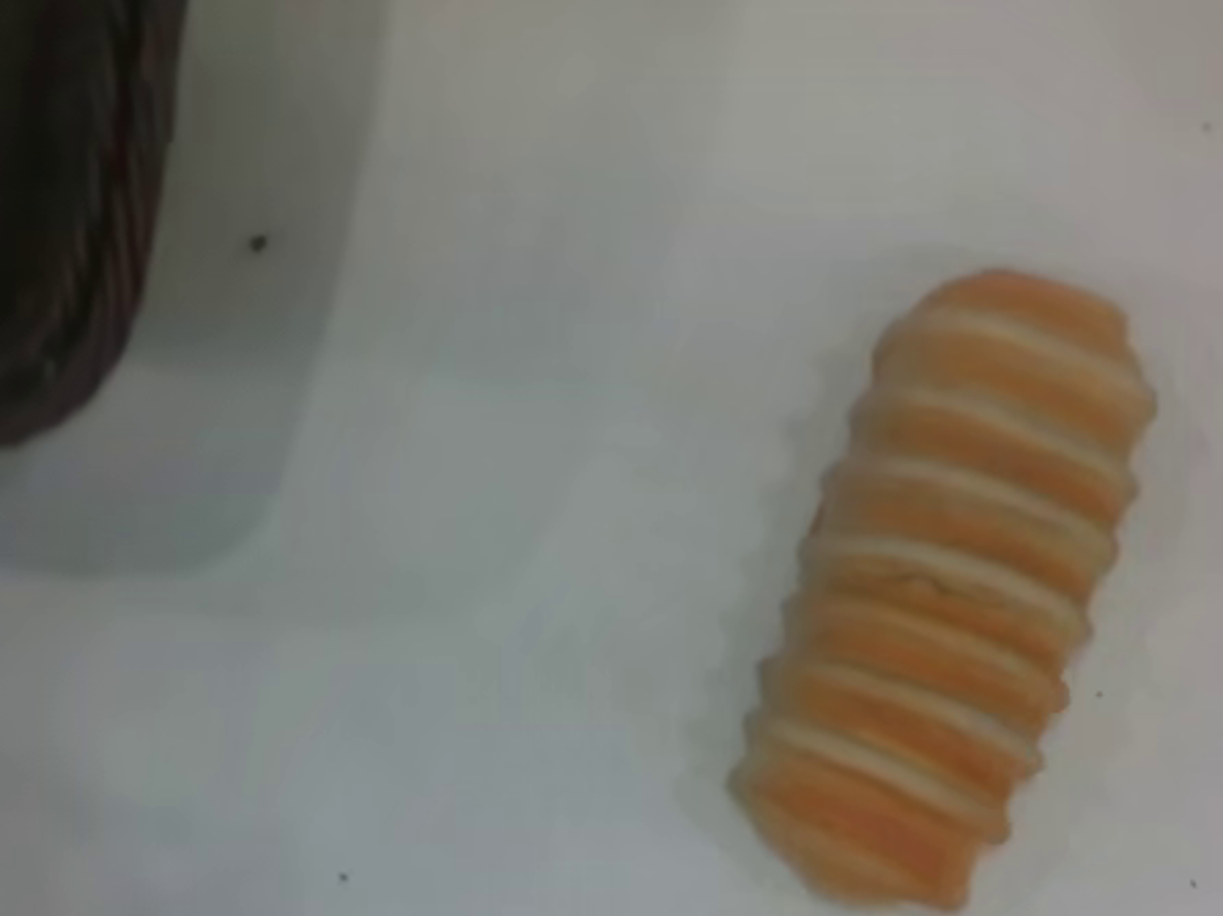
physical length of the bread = 14.8cm
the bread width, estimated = 6.2cm
